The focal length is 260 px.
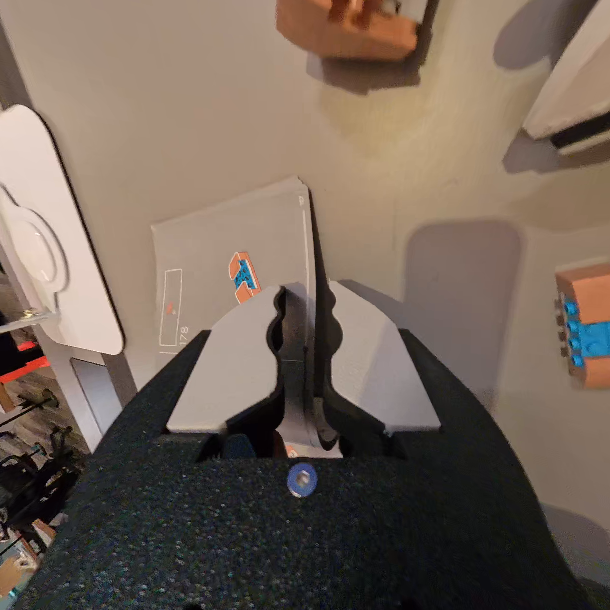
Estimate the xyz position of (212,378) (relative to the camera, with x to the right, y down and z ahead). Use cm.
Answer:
(-2.7, 2.2, 7.5)

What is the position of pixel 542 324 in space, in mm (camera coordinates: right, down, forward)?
(110, 9, 118)

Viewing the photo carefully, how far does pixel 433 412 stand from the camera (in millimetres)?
66

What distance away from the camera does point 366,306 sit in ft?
0.350

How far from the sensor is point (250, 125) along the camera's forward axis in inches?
5.55

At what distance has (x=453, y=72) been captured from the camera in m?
0.102

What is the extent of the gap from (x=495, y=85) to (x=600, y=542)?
0.238 m

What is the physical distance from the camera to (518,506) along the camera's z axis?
49mm

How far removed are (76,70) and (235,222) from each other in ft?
0.514

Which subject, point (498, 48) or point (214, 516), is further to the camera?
point (498, 48)

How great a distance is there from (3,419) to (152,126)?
4.363m

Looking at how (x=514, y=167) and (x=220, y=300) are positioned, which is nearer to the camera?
(x=514, y=167)

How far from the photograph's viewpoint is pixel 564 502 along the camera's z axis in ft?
0.466

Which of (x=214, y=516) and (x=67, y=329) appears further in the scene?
(x=67, y=329)

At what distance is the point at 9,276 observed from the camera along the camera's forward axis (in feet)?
1.058

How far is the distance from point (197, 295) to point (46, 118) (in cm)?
19.4

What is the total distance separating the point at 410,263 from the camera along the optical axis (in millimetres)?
132
